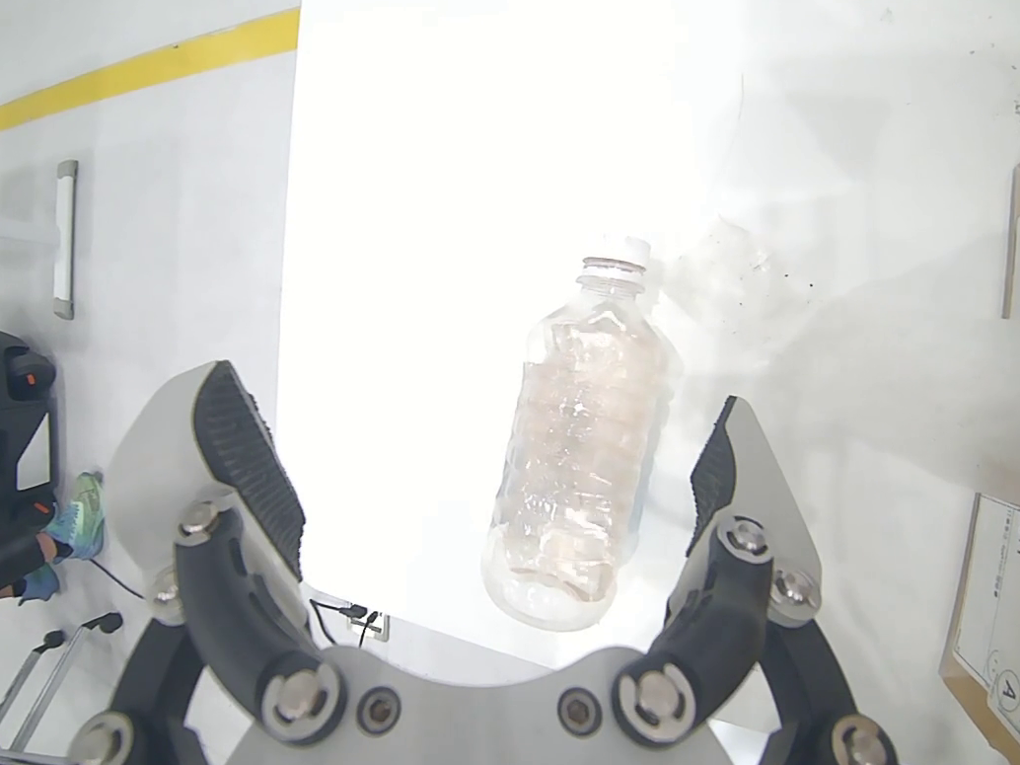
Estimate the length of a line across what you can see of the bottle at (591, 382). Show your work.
True span ≈ 18.0 cm
Opposite edges: (540, 627), (622, 240)
Span in pixels = √((622 − 540)² + (627 − 240)²) = 396 px
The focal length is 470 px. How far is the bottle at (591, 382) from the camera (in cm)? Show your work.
Distance from the camera = focal length × true span ÷ span in pixels = 470 × 18.0 ÷ 396 = 21.4 cm
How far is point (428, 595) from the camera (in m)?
0.303
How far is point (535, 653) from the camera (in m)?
0.280
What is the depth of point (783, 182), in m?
0.221
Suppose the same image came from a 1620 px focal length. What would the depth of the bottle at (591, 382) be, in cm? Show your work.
Distance from the camera = focal length × true span ÷ span in pixels = 1620 × 18.0 ÷ 396 = 73.6 cm
